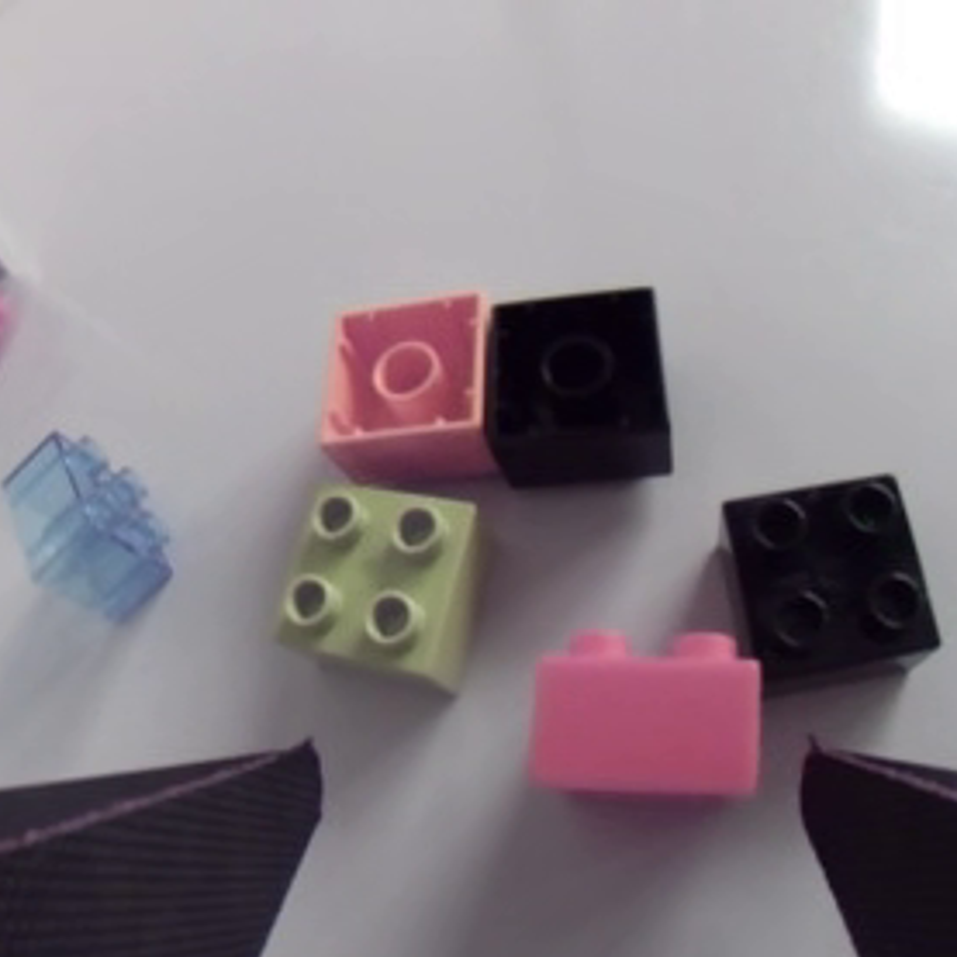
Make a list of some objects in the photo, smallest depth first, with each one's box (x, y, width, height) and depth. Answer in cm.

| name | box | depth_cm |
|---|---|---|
| pink toy brick | [532, 632, 228, 163] | 10.8 |
| black toy brick | [722, 477, 218, 217] | 12.3 |
| light green toy brick | [276, 487, 208, 204] | 13.4 |
| translucent blue toy brick | [3, 432, 170, 190] | 13.8 |
| black toy brick | [484, 287, 190, 200] | 14.3 |
| pink toy brick | [321, 294, 177, 190] | 15.1 |

